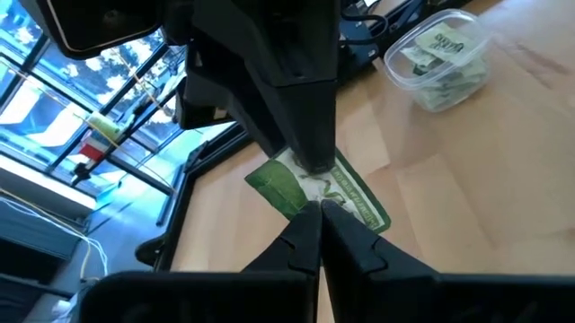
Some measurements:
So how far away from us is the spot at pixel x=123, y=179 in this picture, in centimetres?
423.6cm
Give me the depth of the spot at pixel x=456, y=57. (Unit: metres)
0.255m
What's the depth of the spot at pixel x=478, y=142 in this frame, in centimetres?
25.2cm
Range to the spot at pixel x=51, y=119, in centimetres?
348.7cm
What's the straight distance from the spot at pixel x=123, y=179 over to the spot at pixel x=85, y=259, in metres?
1.273m
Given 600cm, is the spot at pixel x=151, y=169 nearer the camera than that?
yep
